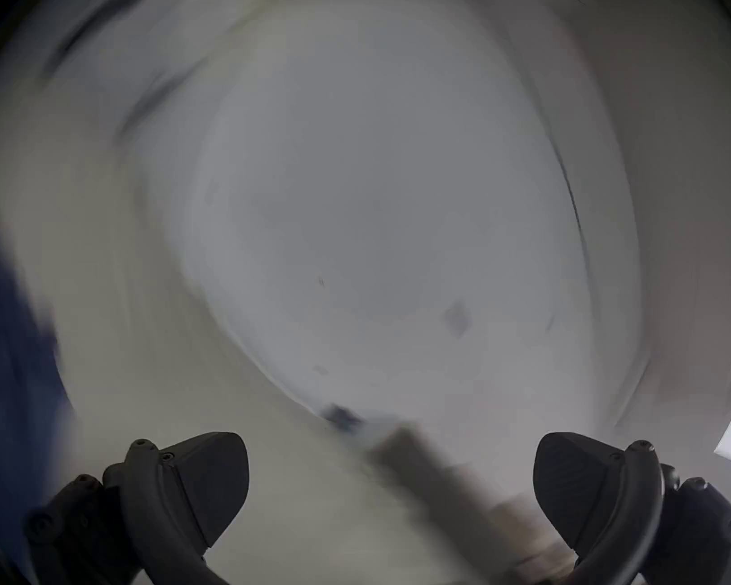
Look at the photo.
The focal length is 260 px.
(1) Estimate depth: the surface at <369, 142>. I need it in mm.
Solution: That's 1170mm.
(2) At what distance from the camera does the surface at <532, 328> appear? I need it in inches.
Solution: 67.1in from the camera.
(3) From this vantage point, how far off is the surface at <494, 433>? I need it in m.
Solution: The depth is 1.679m.
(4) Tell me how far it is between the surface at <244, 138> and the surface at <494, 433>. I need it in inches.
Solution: ~100.1in
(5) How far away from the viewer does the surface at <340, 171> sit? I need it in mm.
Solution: Looks like 1145mm.
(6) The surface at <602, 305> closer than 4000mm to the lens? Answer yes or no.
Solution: yes
